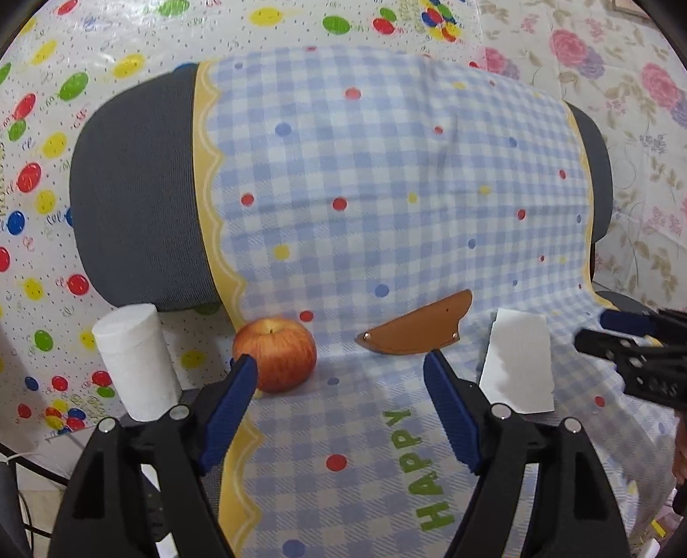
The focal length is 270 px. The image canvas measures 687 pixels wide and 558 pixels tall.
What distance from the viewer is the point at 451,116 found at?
0.253 meters

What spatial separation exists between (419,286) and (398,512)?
22.5 centimetres

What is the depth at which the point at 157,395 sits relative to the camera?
0.205 meters

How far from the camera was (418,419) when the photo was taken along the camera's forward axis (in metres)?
0.199

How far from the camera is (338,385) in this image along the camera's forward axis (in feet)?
0.823

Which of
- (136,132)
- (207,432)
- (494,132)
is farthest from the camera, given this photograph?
(494,132)

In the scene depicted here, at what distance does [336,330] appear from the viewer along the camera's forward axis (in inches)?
11.78

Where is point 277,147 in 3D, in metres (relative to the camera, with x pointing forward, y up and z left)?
(0.224, 0.120, 0.060)

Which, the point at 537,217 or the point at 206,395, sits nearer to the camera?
the point at 206,395

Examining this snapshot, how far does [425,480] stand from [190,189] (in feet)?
1.008

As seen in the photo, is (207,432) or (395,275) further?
(395,275)

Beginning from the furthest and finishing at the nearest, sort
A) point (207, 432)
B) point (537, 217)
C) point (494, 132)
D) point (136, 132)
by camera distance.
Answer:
1. point (537, 217)
2. point (494, 132)
3. point (136, 132)
4. point (207, 432)

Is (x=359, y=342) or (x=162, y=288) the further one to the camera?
(x=359, y=342)

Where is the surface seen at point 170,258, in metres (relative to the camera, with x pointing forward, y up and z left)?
(0.227, 0.021, 0.166)

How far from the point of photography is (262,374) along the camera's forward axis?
22.8 cm

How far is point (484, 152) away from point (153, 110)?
14.59 inches

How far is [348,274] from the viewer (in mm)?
272

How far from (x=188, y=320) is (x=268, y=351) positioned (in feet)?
0.825

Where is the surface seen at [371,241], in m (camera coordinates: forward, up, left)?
(0.262, 0.036, -0.027)

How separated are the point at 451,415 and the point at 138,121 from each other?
344 millimetres

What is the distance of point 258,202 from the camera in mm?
232

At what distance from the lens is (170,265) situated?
0.228 meters

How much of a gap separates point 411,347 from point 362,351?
0.185 feet
